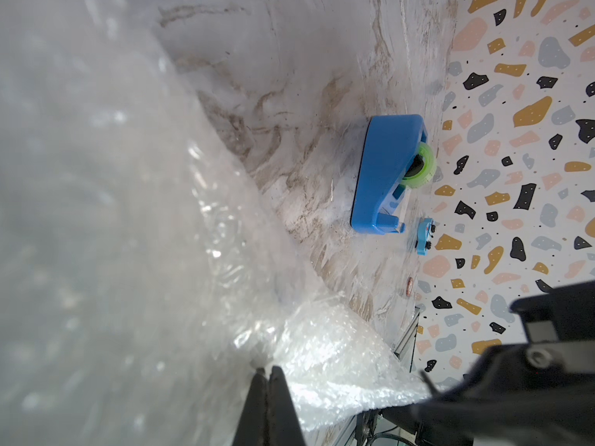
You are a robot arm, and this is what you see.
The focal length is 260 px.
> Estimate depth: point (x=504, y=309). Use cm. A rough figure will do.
69 centimeters
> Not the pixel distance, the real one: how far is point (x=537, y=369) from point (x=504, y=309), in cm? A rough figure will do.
71 centimeters
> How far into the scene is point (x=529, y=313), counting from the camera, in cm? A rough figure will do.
12 centimeters
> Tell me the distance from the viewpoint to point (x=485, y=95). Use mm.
641 millimeters
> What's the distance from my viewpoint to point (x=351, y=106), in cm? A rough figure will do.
26 centimeters
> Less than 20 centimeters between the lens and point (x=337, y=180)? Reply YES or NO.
NO
